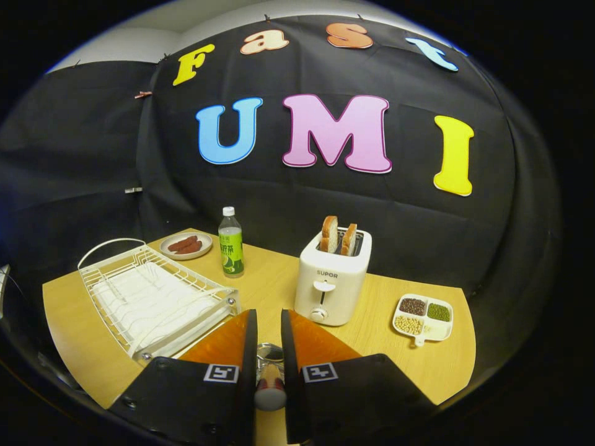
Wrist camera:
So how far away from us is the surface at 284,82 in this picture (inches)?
21.5 inches

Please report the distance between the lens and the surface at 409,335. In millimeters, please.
297 millimeters

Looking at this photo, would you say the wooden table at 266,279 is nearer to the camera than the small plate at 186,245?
Yes

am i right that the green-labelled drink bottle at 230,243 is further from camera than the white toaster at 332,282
Yes

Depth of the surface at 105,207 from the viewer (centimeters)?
68.9 centimeters

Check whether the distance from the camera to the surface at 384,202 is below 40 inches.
Yes

